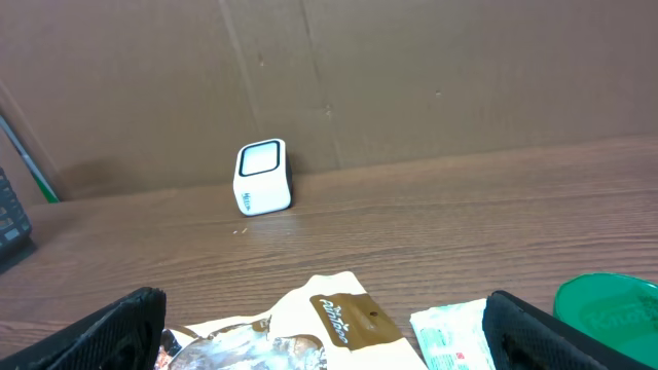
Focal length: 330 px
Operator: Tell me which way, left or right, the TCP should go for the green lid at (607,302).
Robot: Right.
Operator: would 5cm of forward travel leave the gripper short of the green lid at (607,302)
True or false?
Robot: True.
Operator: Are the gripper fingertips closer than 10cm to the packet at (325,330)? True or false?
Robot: False.
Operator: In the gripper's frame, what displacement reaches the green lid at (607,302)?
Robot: Right 15.7cm; down 6.6cm; forward 7.0cm.
